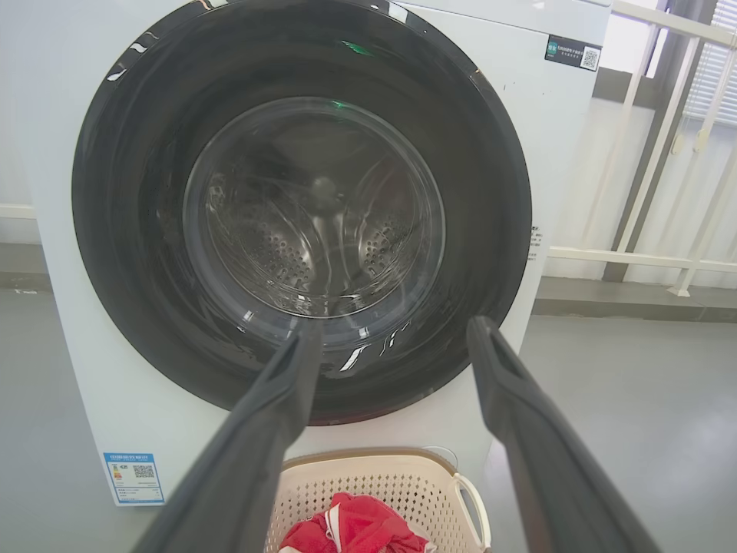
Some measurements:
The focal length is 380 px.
Euclidean distance the door at column 302, row 207 to the spot at column 639, row 251:
1.640 m
the door at column 302, row 207 distance to camera:
0.473 m
camera-nearest of the spot at column 112, row 325 and the basket at column 378, row 475:
the spot at column 112, row 325
measured distance the spot at column 414, row 201 to the basket at column 378, row 475:
0.410 m
point-to-point distance the spot at column 670, row 328–the spot at column 226, row 372:
1.593 m
foreground pick, the spot at column 567, row 239 vs the spot at column 226, row 372:
the spot at column 226, row 372
